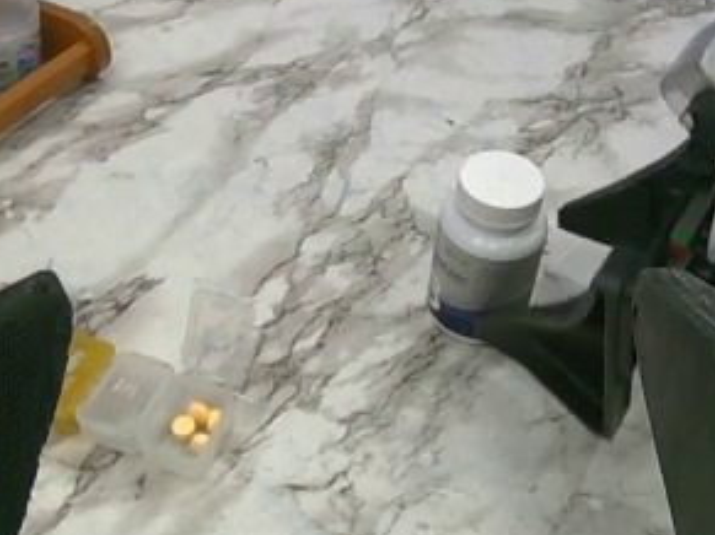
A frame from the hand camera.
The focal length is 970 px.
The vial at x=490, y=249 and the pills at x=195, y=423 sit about 148 millimeters from each other.
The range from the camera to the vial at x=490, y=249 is 425 millimeters.
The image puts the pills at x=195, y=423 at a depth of 426 millimeters.
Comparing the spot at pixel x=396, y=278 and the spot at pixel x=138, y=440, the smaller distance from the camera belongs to the spot at pixel x=138, y=440.
